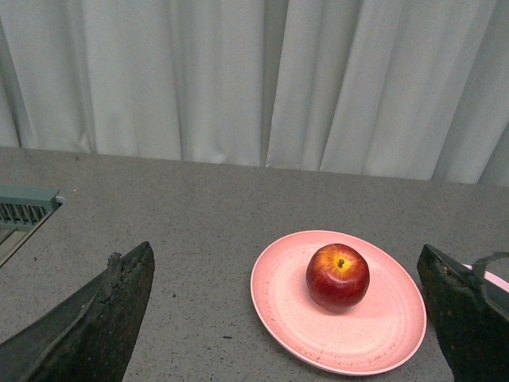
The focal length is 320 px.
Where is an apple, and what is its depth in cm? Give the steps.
Pixel: (338, 270)
Edge pixels: (322, 307), (352, 248)
Size in pixels = √((352 - 322)² + (307 - 248)²) = 66 px
Physical size ≈ 8.3 cm
Depth = focal length × physical size / size in pixels = 320 × 8.3 / 66 = 40.2 cm
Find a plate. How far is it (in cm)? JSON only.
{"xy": [368, 340], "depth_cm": 38.2}
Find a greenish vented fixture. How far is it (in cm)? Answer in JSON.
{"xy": [27, 206], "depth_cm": 61.1}
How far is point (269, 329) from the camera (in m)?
0.359
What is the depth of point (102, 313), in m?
0.070
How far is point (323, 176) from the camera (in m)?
0.729
